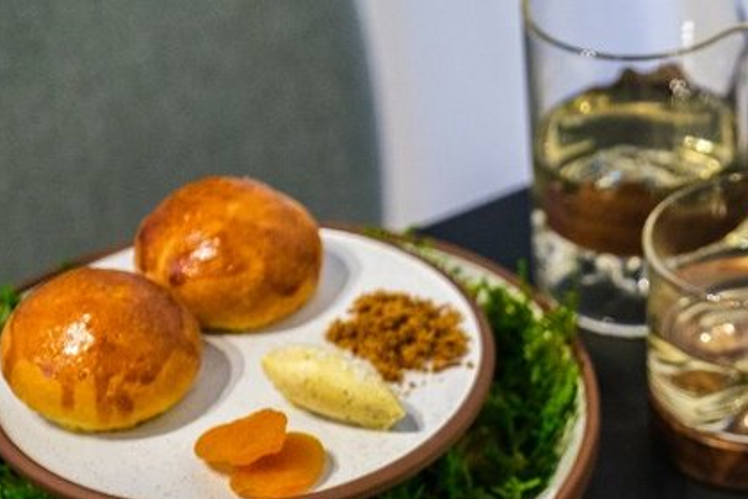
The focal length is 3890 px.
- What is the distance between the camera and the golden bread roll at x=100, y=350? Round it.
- 1.2 m
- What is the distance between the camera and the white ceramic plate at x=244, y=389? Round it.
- 1.2 m
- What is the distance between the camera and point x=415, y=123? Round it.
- 1.6 m
